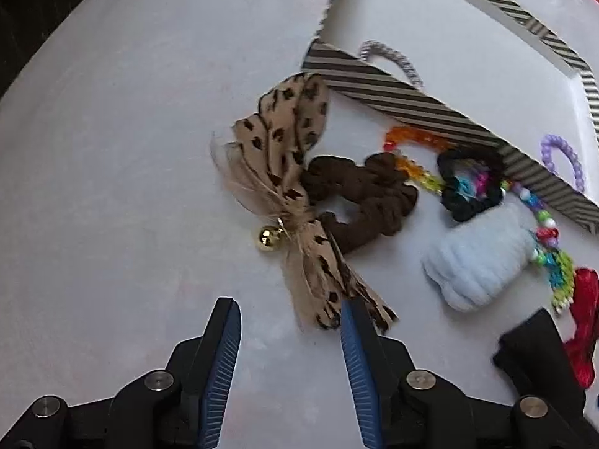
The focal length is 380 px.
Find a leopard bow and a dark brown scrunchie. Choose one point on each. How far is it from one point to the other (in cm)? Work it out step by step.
Leopard bow: pixel (261, 165), depth ~ 19.2 cm
Dark brown scrunchie: pixel (379, 190), depth ~ 21.0 cm
Difference in the image plane ~ 6.5 cm
Depth difference = 21.0 - 19.2 = 1.8 cm
Total distance = sqrt(difference in the image plane**2 + depth difference**2) = sqrt(6.5**2 + 1.8**2) = 6.7 cm
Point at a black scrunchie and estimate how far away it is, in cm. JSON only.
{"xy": [462, 206], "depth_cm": 22.5}
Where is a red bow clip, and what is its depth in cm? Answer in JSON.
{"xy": [593, 310], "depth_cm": 24.3}
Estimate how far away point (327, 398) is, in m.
0.185
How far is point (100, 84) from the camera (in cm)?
20.5
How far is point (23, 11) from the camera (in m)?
0.267
